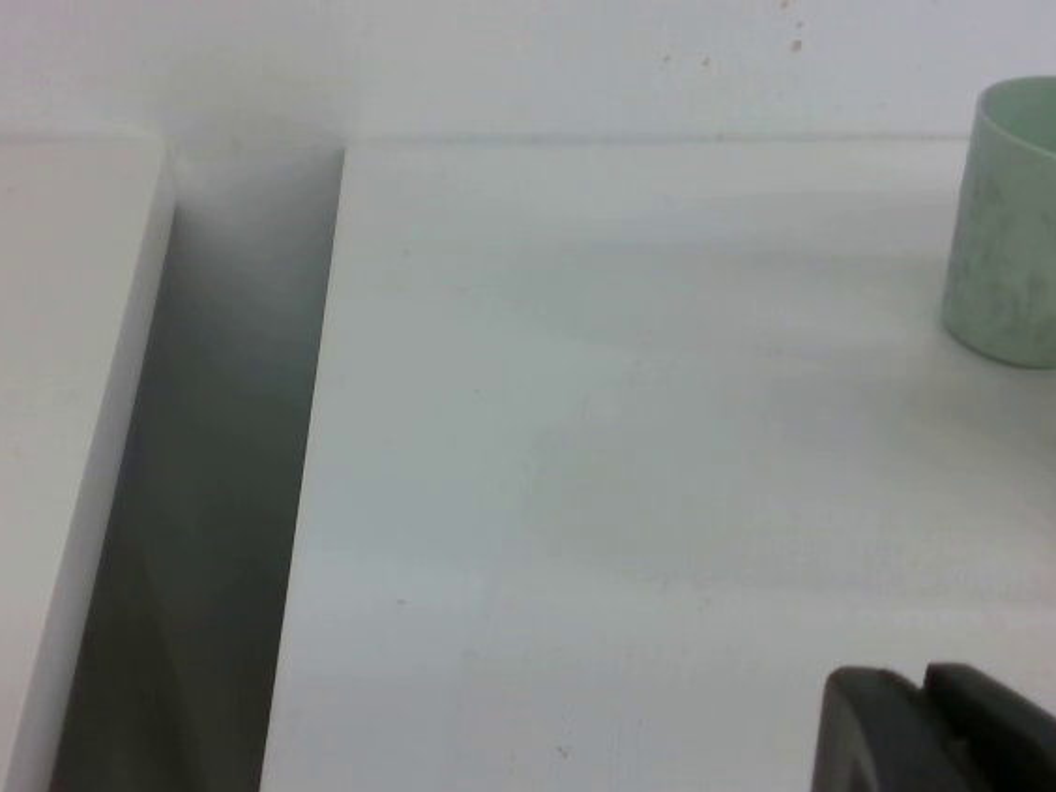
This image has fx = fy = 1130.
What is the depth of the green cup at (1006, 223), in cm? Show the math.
Actual size ≈ 10.3 cm
Edges: (1006, 81), (1006, 362)
Apparent size = 362 - 81 = 281 px
Depth = focal length * actual size / apparent size = 1130 * 10.3 / 281 = 41.4 cm
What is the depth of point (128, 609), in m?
0.772
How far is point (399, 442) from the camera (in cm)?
39.9
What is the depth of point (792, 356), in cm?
43.8
